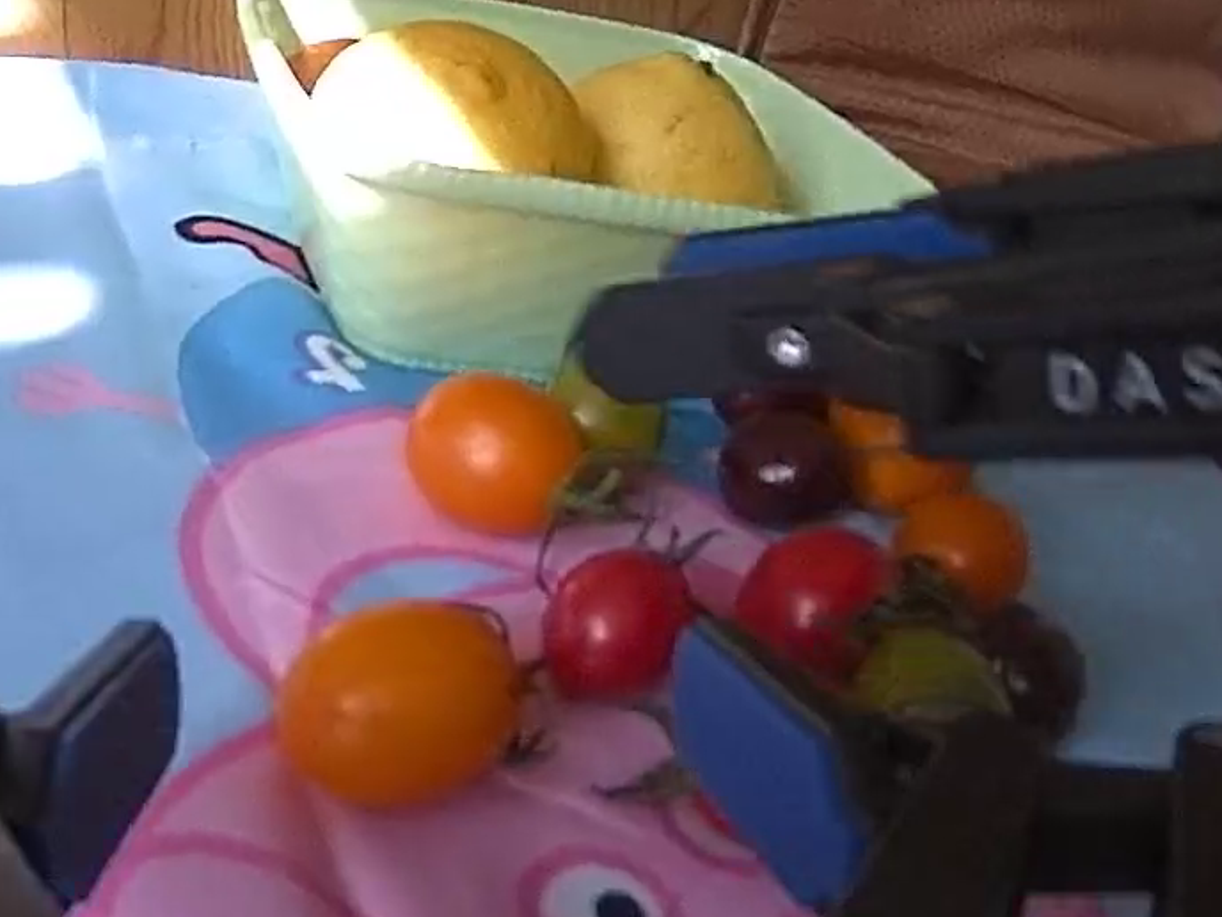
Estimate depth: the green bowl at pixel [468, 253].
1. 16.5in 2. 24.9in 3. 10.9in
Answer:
3. 10.9in
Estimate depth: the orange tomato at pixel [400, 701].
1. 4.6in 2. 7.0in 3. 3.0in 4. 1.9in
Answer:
2. 7.0in
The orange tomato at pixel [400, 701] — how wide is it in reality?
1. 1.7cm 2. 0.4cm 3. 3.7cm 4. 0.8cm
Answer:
3. 3.7cm
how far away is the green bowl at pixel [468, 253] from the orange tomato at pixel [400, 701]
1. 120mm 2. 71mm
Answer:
1. 120mm
